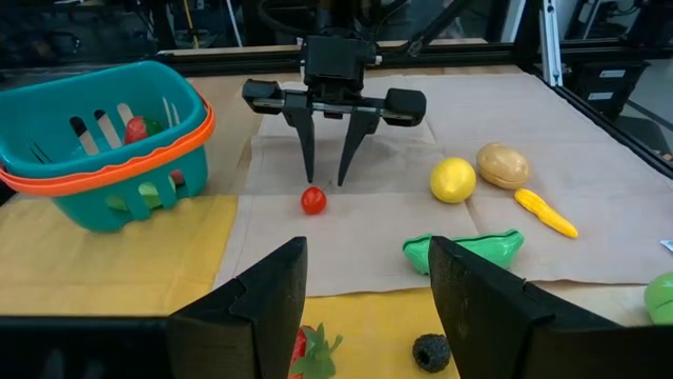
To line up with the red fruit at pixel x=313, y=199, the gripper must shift left.
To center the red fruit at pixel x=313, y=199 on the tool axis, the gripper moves 3.5 cm left and 6.0 cm down.
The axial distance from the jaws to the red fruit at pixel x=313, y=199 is 20.5 cm.
